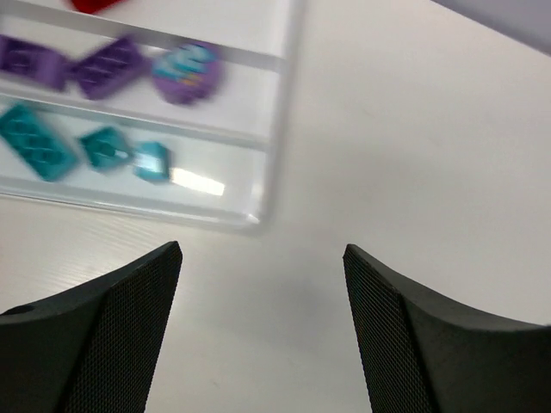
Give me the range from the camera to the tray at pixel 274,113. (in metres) 0.341 metres
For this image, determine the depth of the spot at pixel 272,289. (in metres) 0.341 metres
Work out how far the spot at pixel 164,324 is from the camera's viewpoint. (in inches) 5.3 inches
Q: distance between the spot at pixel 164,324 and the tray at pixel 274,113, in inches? 10.1 inches
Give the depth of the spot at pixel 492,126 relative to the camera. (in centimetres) 36.9 centimetres
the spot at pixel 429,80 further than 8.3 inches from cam yes
